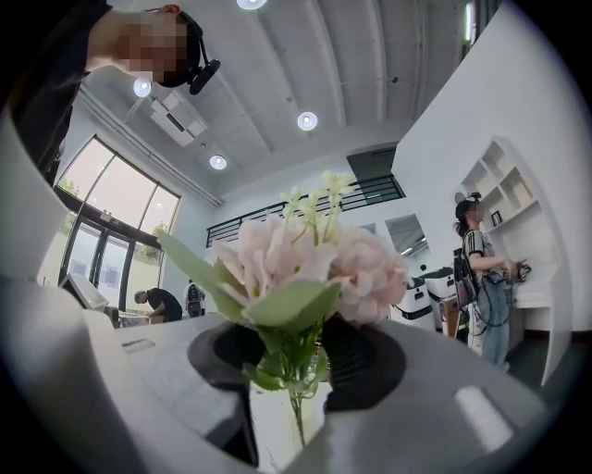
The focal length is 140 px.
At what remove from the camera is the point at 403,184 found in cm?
269.8

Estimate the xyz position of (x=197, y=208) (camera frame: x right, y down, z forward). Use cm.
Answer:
(-375.1, -101.0, 459.1)

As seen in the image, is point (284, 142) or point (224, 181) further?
point (224, 181)

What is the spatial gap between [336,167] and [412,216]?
8.415 feet

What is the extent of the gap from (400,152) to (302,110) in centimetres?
351.2

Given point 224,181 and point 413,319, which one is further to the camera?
point 224,181

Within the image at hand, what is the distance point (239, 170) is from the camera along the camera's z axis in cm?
538.8

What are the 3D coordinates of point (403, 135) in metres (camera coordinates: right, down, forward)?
(3.660, -3.416, 3.462)

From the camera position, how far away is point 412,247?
561.4 cm

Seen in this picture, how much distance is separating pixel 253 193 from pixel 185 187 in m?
2.66

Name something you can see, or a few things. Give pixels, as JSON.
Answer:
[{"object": "blooms", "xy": [310, 263]}, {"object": "thin stem", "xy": [299, 419]}]

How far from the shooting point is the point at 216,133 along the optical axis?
386.4 centimetres

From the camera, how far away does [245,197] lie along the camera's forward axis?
478.2 cm

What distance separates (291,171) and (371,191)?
101.99 inches

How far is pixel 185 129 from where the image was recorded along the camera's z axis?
2.71 m

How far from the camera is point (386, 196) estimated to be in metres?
3.17

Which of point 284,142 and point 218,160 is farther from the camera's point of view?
point 284,142

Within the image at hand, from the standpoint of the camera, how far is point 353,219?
9.911ft
